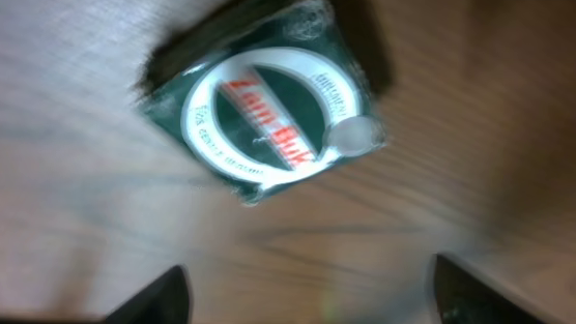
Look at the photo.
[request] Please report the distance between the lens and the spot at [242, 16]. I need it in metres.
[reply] Maybe 0.10 metres.
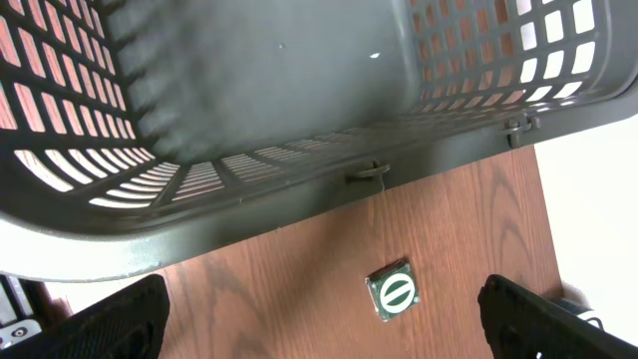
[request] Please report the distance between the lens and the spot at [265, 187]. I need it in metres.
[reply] Maybe 0.15 metres.
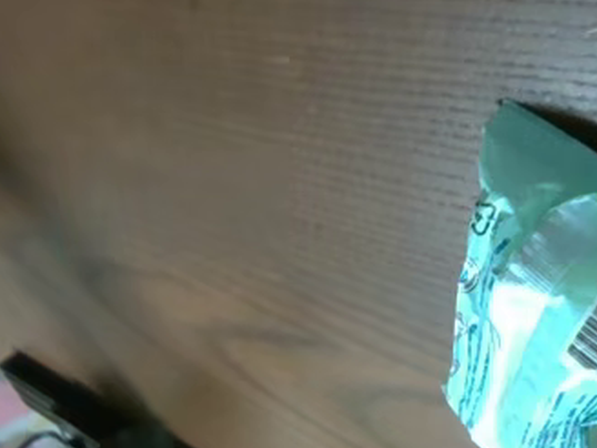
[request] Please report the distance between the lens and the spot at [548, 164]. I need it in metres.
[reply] Maybe 0.13 metres.
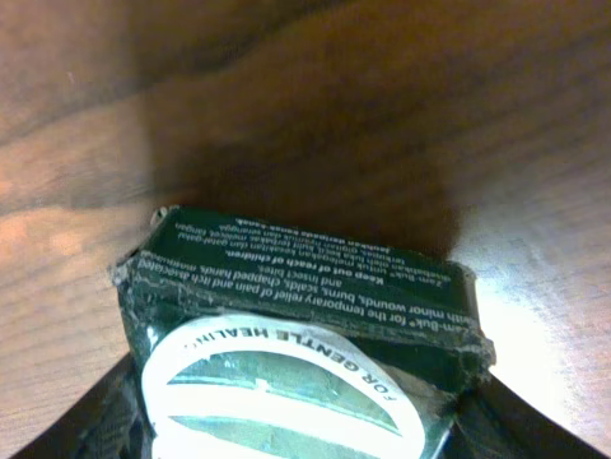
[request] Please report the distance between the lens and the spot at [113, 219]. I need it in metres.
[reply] Maybe 0.09 metres.
